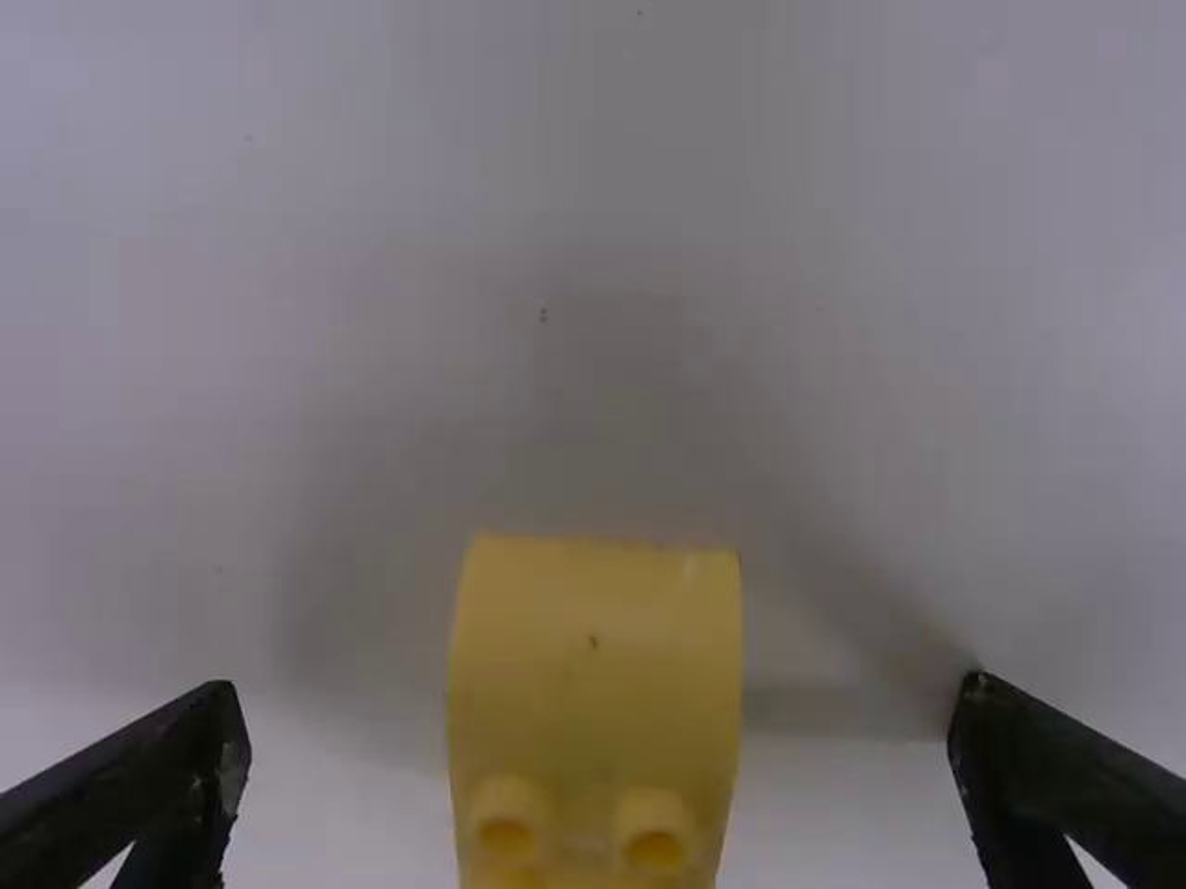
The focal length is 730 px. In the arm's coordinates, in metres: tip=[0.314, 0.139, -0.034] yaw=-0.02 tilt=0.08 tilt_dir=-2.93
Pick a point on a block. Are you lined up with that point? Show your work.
Block: at (593, 688)
Where the gripper would land: (600, 719)
Offset right in the picture ≈ 0.000 m
Offset up in the picture ≈ 0.016 m
Picture right, in the arm's axes = (cos(yaw), sin(yaw)) = (cos(-0.02), sin(-0.02)) = (1.000, -0.020)
Picture up, in the arm's axes = (-sin(yaw), cos(yaw)) = (0.020, 1.000)
Move = offset right × picture right + offset up × picture up = 0.000 × (1.000, -0.020) + 0.016 × (0.020, 1.000) = (0.000, 0.016) m
Target = tip + move = (0.314, 0.139) + (0.000, 0.016) = (0.314, 0.155) m
Length of the move = √(0.000² + 0.016²) = 0.016 m
Lined up (within 0.02 m)? 0.016 < 0.02, so yes
